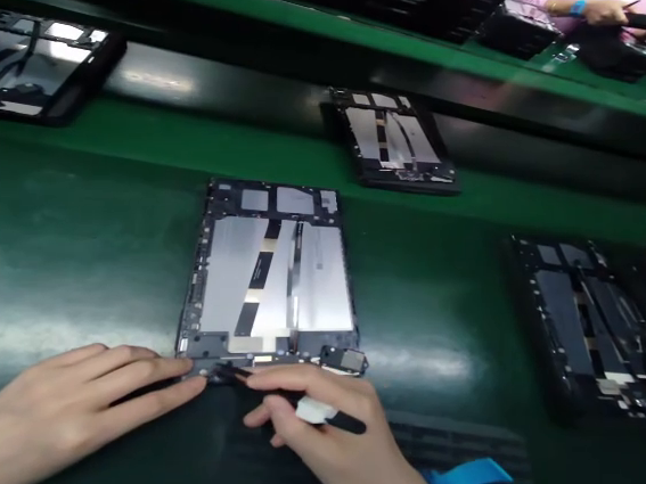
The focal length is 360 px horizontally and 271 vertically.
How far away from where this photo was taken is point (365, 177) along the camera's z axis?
47.3cm

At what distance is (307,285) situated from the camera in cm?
36.3

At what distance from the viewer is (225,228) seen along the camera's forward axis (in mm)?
360

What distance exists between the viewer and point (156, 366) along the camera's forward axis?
0.264 meters

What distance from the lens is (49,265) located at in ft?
1.039

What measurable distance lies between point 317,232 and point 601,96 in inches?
45.84

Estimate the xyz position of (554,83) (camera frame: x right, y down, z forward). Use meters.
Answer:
(0.663, -0.597, 0.970)

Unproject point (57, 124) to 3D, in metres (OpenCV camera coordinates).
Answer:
(-0.299, -0.172, 0.364)

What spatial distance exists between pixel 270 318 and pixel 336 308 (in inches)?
2.53

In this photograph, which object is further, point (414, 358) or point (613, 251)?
point (613, 251)

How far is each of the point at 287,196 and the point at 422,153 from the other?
247 mm

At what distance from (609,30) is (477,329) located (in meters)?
1.315

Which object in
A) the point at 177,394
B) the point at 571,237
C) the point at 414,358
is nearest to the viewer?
the point at 177,394

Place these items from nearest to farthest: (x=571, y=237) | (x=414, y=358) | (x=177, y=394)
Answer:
1. (x=177, y=394)
2. (x=414, y=358)
3. (x=571, y=237)

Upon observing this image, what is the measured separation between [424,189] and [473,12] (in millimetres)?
688

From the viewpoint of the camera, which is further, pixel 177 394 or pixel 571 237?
pixel 571 237

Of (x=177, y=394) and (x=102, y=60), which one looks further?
(x=102, y=60)

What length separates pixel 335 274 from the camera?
1.248 ft

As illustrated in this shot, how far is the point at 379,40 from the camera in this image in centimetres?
73.8

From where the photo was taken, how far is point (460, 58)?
0.835 meters

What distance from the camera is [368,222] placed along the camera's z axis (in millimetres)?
451

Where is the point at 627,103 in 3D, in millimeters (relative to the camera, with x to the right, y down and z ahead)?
(900, -544, 1034)

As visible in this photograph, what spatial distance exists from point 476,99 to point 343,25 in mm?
495
